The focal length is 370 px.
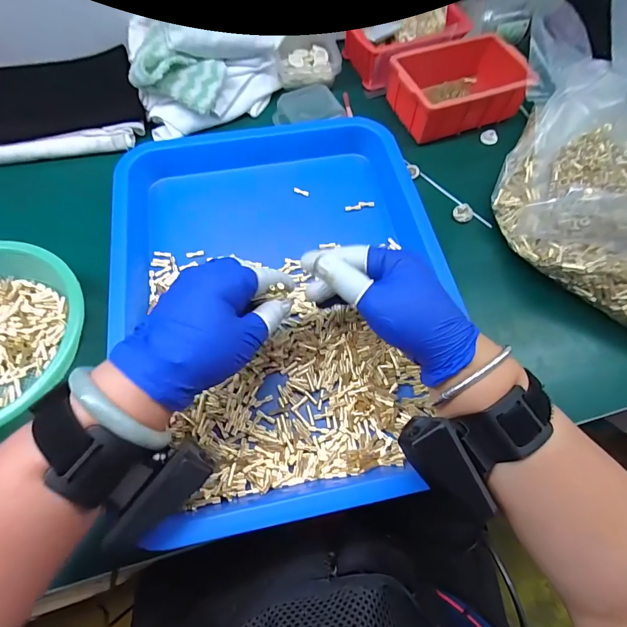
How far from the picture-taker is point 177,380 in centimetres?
20.2

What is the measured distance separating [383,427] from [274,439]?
88mm

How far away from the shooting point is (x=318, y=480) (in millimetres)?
282

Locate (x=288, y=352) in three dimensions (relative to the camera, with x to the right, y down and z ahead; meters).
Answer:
(-0.023, 0.035, 0.326)

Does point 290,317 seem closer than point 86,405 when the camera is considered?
No

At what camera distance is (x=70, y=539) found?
0.642 feet

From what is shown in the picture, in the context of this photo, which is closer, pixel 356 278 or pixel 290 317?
pixel 356 278

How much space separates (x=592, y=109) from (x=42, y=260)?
1.705 feet

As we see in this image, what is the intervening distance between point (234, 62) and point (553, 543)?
1.790 feet

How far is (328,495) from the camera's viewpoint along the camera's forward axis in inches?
10.67

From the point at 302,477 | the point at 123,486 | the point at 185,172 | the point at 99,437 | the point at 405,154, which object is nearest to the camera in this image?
the point at 99,437

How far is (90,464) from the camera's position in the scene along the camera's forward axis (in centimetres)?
18.7

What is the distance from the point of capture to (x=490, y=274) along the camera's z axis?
0.39 metres

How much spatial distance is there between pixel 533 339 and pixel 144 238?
0.39 m

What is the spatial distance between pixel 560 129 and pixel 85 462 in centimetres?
47.6

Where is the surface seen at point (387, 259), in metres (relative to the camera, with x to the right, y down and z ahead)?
(0.050, -0.037, 0.249)

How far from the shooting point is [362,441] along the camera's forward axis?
29.6 cm

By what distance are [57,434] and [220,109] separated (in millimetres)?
401

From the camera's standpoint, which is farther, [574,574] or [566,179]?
[566,179]

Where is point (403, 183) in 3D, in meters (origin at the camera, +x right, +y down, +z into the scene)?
(0.093, -0.134, 0.381)

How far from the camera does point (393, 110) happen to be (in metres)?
0.47

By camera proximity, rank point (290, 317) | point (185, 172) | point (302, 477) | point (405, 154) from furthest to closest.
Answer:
1. point (405, 154)
2. point (185, 172)
3. point (290, 317)
4. point (302, 477)

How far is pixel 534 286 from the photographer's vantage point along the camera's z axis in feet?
1.18
